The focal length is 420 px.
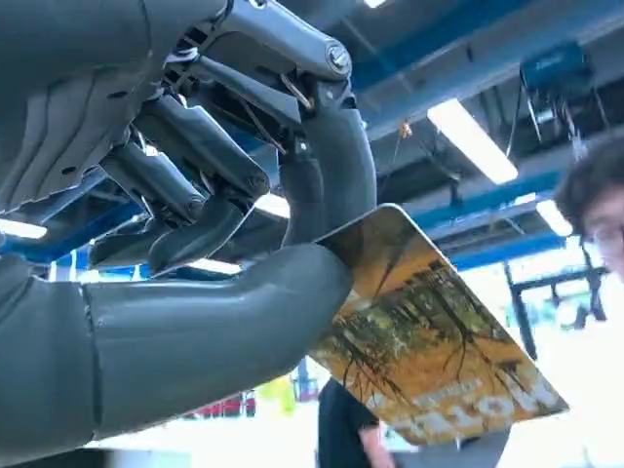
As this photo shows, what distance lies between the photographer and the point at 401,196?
352.8 cm

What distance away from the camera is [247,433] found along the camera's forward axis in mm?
565

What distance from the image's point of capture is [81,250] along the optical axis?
345.2 cm

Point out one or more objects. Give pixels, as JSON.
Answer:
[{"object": "card", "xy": [427, 342]}]

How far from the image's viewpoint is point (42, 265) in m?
3.565
